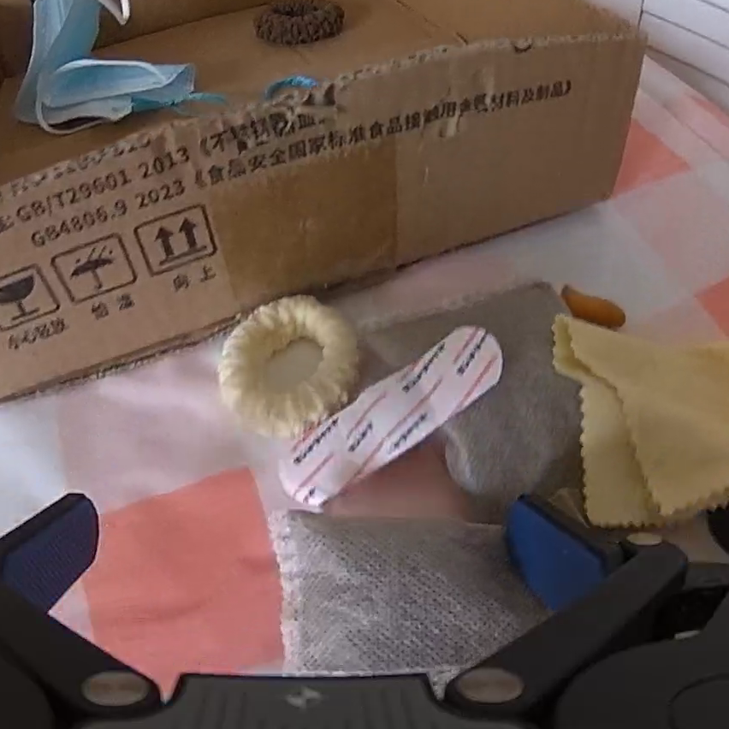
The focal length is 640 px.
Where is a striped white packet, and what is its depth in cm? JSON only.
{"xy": [396, 426], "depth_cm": 16.4}
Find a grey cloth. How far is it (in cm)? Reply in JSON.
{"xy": [507, 409], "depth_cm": 16.4}
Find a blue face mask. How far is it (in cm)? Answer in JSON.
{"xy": [80, 50], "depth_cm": 27.5}
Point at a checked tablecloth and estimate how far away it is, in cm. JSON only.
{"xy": [139, 529], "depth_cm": 17.0}
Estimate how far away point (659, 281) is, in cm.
20.5
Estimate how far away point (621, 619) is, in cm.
7.0
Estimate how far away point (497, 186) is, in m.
0.198
